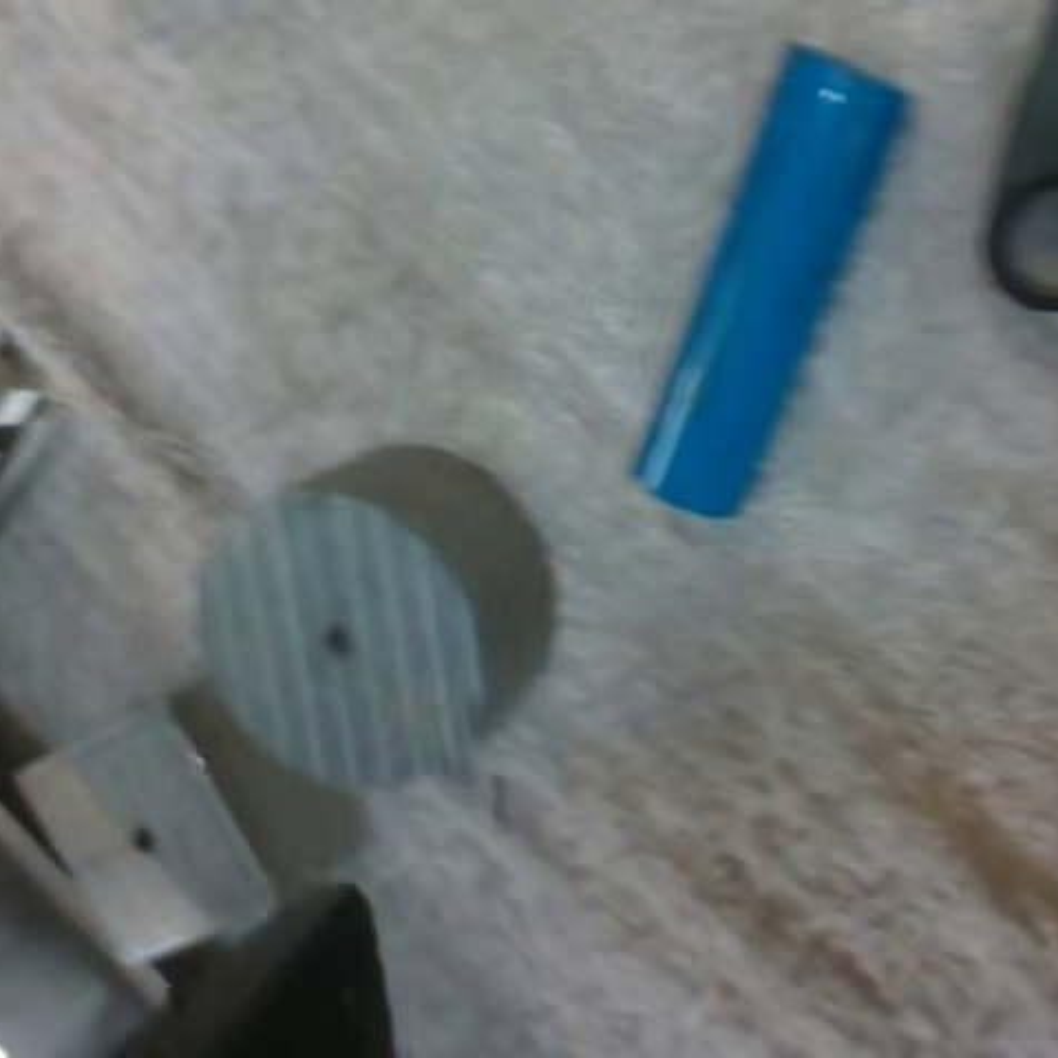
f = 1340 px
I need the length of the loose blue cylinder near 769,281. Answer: Somewhere around 65 mm.
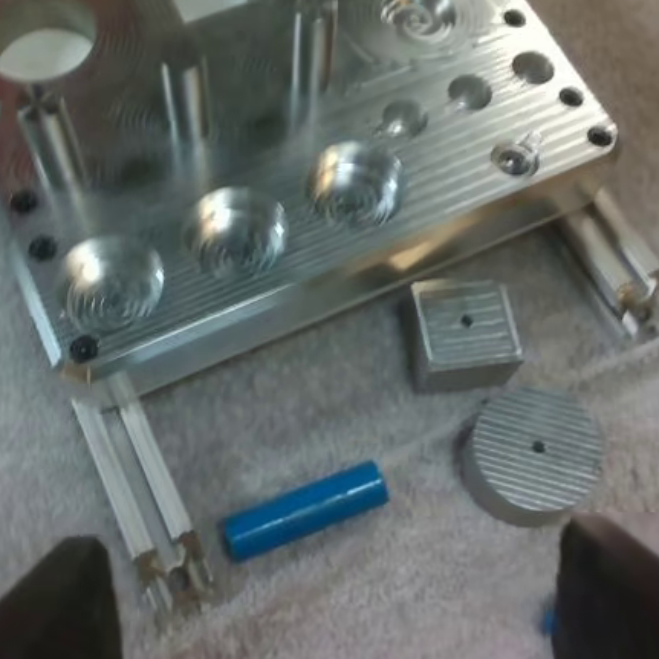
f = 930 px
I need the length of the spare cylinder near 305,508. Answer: Somewhere around 66 mm.
